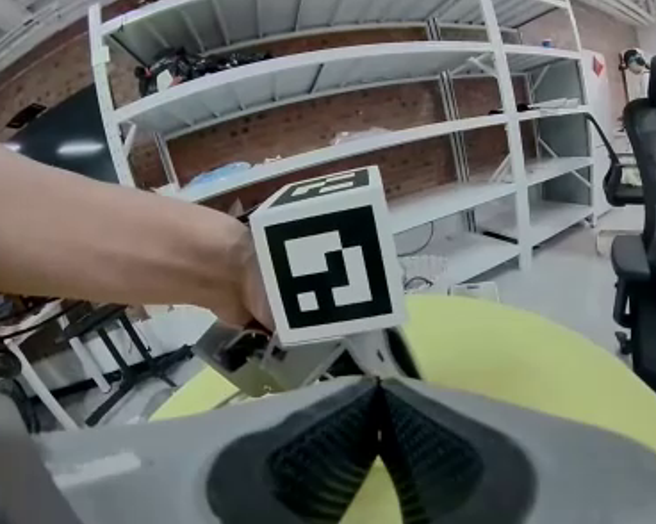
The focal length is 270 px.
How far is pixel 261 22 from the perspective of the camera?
3.976ft

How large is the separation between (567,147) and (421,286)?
2101mm

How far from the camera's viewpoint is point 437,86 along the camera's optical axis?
5.667 ft

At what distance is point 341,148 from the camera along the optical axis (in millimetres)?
1126

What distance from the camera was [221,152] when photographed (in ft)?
5.377

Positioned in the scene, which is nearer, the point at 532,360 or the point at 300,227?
the point at 300,227

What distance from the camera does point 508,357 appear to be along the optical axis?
0.816 ft

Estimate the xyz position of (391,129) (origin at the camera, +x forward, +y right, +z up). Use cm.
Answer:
(177.9, 43.7, 96.2)

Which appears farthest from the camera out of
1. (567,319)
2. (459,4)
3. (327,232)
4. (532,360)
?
(459,4)

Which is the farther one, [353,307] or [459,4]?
[459,4]

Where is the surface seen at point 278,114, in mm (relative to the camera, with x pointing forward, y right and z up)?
(1629, -341, 945)

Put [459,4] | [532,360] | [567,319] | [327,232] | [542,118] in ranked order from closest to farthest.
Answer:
[327,232] → [532,360] → [567,319] → [459,4] → [542,118]

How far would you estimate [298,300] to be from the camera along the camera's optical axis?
0.131 m

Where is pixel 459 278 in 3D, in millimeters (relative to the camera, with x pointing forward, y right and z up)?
(1458, 760, -106)

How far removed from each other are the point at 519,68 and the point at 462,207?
1.583 metres

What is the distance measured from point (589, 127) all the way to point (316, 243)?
8.528 ft

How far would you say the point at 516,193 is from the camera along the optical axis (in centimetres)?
137.6

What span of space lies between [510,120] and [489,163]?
82.9 centimetres

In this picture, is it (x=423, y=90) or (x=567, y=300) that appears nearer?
(x=567, y=300)

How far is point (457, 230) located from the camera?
204.2cm

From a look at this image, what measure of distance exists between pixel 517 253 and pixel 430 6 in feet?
5.839

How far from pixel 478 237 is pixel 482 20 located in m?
1.840

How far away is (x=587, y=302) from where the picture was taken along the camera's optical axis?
1070 mm
